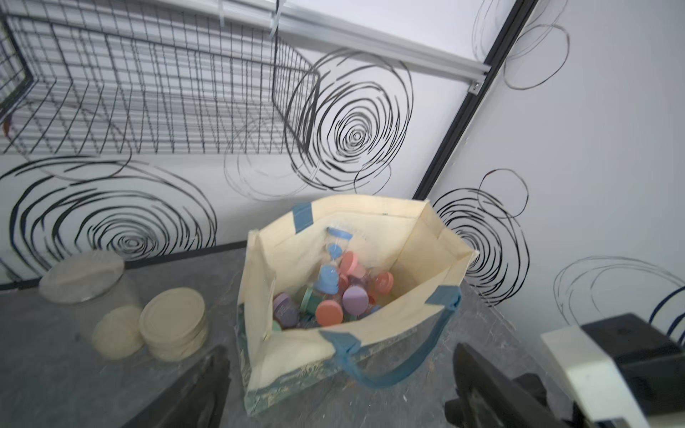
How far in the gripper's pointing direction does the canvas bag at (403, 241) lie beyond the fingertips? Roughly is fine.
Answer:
327 millimetres or so.
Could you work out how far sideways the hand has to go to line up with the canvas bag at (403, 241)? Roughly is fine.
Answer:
Something like 121 millimetres to the right.
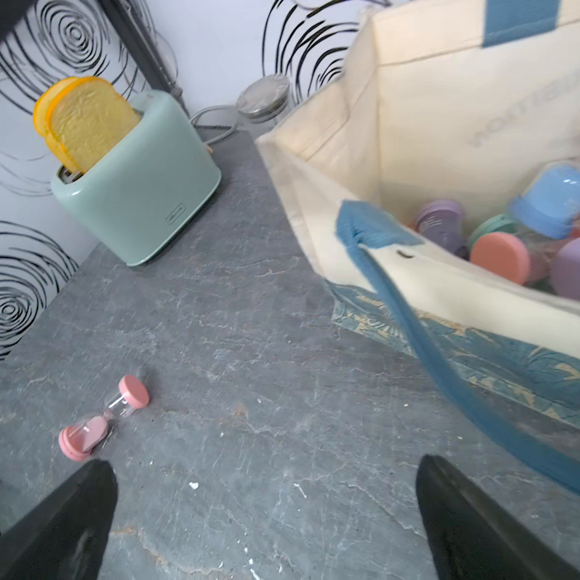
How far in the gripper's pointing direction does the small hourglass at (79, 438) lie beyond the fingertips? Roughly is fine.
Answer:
212 millimetres or so.
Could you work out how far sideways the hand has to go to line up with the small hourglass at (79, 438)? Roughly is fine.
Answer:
Something like 228 millimetres to the left.
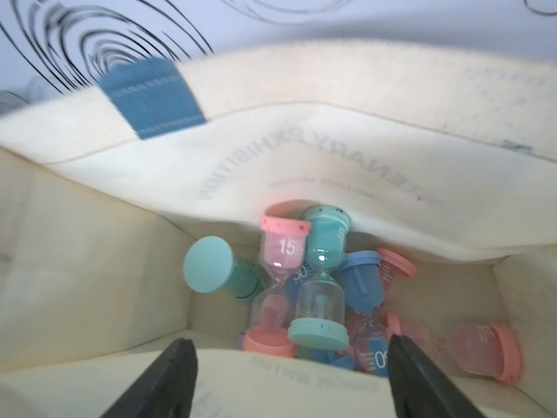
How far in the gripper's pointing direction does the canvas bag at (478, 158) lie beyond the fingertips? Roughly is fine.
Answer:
55 millimetres or so.
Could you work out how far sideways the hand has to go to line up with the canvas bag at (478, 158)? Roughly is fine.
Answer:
Something like 83 millimetres to the right.
